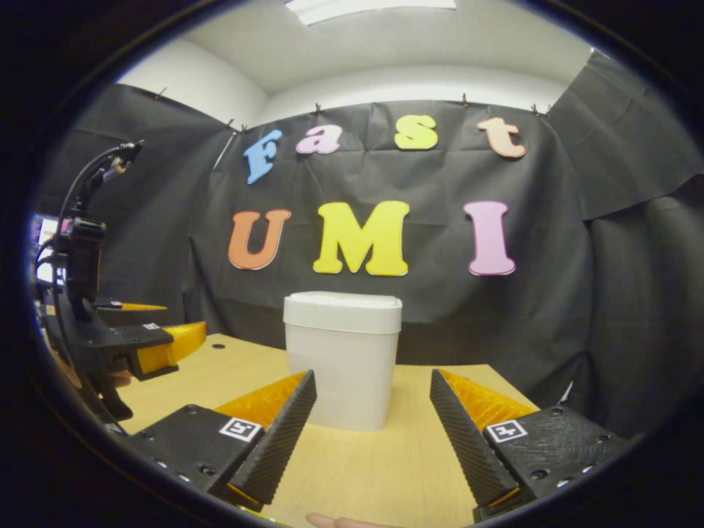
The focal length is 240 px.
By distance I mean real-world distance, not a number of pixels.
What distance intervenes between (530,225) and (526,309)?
340 millimetres

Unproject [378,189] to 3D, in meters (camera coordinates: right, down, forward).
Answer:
(0.097, -0.334, 0.880)

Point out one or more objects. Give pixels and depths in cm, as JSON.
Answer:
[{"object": "bin", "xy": [345, 359], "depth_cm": 34.8}]

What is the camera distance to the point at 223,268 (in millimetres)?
998

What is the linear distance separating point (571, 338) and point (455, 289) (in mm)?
534

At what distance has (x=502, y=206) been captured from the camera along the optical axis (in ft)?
2.28

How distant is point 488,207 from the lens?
716mm

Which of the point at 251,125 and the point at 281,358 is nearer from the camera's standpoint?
the point at 281,358

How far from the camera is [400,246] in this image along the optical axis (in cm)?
81.5

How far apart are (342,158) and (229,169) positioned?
0.69 meters

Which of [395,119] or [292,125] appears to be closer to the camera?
[395,119]

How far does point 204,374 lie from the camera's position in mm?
502

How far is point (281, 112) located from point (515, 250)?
1.69 metres

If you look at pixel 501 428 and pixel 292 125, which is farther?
pixel 292 125

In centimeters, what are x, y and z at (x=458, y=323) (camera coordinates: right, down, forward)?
(35.7, 23.0, 70.9)

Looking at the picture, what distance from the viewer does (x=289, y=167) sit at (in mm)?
1016

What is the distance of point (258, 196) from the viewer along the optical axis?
102.5 centimetres

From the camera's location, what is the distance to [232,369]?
1.888 ft
